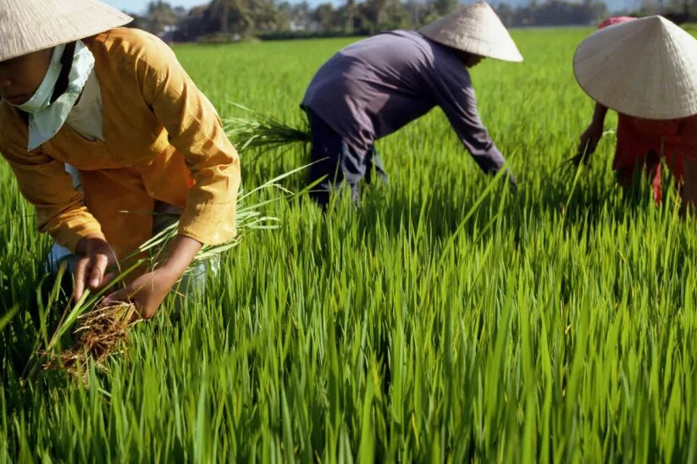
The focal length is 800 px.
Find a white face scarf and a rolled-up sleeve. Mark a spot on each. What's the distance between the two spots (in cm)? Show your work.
White face scarf: pixel (62, 106), depth ≈ 148.6 cm
Rolled-up sleeve: pixel (193, 144), depth ≈ 152.5 cm
Gap across the image ≈ 24.8 cm
Depth gap = 152.5 − 148.6 = 3.9 cm
Total distance = √(gap across the image² + depth gap²) = √(24.8² + 3.9²) = 25.1 cm
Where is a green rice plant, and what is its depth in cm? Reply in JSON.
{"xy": [119, 317], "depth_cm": 137.7}
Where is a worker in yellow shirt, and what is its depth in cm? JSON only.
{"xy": [90, 126], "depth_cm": 165.2}
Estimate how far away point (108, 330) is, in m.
1.366
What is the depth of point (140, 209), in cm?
189.2
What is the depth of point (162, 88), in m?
1.528
